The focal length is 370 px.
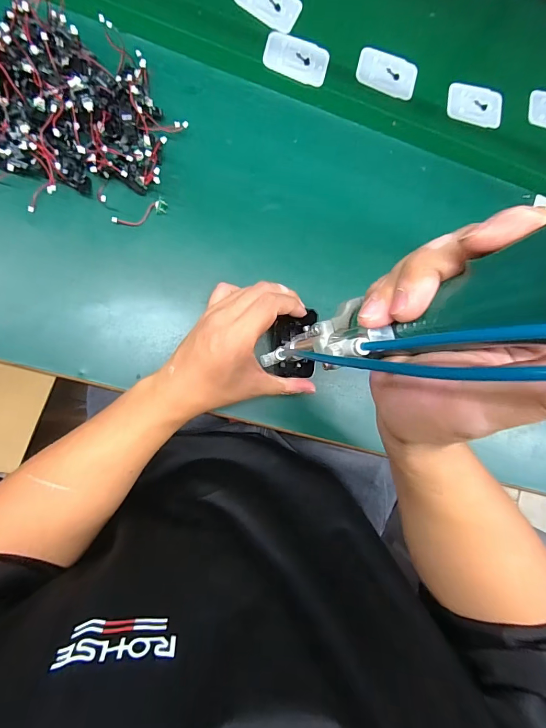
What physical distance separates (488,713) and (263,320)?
290 millimetres

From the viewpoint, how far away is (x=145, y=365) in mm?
380

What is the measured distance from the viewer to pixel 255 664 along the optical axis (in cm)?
19.1

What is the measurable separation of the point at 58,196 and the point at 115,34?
15.7 cm

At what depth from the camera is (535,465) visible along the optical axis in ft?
1.49

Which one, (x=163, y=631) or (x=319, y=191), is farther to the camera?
(x=319, y=191)

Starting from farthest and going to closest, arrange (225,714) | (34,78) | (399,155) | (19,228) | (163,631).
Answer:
(399,155) > (19,228) > (34,78) > (163,631) > (225,714)

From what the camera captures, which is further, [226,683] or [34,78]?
[34,78]

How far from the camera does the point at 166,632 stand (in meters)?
0.21

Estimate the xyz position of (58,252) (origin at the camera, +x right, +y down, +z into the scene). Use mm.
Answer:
(-212, -110, 370)

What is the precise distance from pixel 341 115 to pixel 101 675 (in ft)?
1.68

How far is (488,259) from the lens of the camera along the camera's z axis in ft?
0.49

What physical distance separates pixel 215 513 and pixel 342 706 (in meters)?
0.19

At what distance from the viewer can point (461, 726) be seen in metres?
0.20

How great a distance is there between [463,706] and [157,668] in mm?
175

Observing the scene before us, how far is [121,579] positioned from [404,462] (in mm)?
206

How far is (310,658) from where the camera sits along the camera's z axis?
0.657ft

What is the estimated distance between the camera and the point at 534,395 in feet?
0.43

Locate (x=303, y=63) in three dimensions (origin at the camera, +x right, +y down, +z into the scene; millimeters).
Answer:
(33, -327, 407)

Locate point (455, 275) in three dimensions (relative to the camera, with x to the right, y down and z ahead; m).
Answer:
(0.082, -0.040, 0.168)

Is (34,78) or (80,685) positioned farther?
(34,78)

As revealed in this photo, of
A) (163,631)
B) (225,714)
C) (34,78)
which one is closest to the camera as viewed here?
(225,714)

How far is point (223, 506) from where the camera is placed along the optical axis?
14.01 inches
